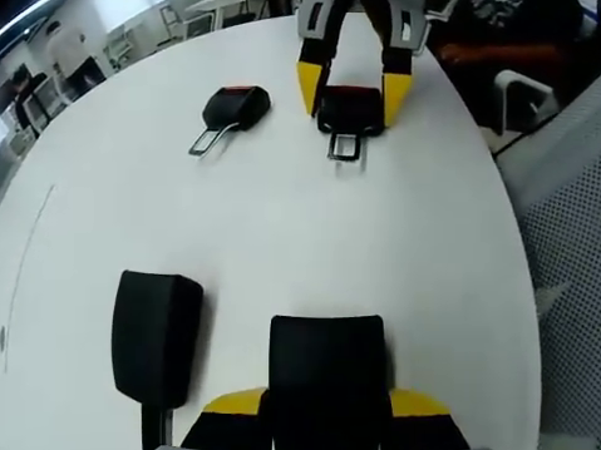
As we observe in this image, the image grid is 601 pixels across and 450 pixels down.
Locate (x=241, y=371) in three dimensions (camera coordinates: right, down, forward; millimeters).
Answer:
(-33, 76, 123)

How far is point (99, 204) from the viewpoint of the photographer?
0.693 feet

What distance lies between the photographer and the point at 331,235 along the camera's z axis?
0.16 metres

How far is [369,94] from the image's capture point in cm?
19.1

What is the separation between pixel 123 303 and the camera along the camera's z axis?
4.75 inches

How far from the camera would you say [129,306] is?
11.9cm

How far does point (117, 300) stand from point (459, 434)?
17.1 cm

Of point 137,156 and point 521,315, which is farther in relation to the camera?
point 137,156

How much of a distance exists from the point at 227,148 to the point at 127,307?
0.15 metres

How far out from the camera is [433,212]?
15.6 centimetres

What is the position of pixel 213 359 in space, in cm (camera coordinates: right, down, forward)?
(-5.0, 7.2, 12.9)

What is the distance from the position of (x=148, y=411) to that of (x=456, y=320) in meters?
0.18

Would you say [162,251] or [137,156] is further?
[137,156]

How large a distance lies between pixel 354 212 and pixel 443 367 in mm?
105

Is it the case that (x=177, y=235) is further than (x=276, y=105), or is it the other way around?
(x=276, y=105)

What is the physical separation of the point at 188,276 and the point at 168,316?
4.3 cm

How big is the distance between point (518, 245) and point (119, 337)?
25.4 cm

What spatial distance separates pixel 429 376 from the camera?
108 mm

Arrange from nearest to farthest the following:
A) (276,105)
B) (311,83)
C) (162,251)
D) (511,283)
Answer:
(511,283)
(162,251)
(311,83)
(276,105)

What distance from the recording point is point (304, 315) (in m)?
0.14

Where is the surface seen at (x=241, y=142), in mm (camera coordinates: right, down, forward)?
(-50, -70, 213)

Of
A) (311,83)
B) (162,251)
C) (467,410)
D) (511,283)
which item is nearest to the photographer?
(467,410)

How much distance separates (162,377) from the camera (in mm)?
104
